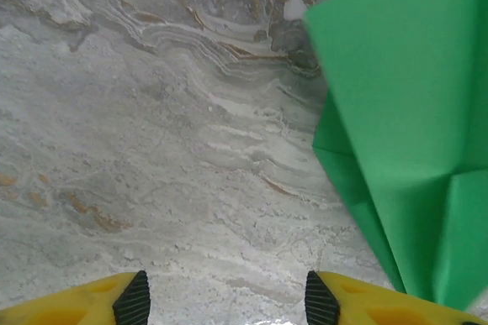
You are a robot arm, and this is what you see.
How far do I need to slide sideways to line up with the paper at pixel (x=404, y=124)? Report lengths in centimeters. 8.6 cm right
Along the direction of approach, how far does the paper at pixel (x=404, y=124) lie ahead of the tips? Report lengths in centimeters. 8.6 cm
